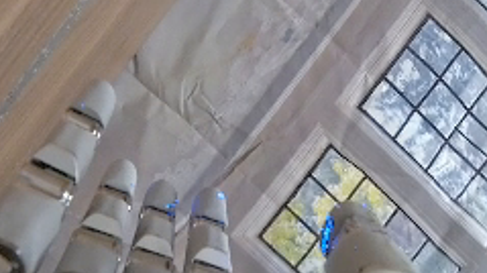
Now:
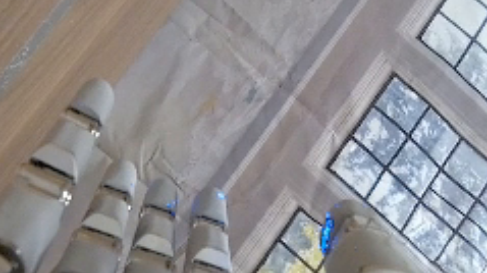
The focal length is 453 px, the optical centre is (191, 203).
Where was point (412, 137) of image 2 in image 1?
[443, 79]
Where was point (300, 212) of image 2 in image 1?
[331, 149]
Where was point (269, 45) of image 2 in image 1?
out of view
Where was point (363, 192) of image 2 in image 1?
[392, 131]
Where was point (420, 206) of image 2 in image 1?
[446, 147]
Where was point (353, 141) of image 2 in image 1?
[385, 82]
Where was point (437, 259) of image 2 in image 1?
[458, 197]
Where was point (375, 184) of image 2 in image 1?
[404, 124]
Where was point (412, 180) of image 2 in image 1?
[440, 121]
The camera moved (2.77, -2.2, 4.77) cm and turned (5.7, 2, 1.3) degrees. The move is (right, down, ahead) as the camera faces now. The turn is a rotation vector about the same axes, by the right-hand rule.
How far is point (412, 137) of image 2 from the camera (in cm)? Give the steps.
In image 1: (443, 79)
Lens distortion: small, but non-square pixels can throw off triangulation
Depth ≈ 64.1 cm
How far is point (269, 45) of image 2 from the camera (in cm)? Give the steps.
In image 1: out of view, so can't triangulate
Depth ≈ 63.5 cm
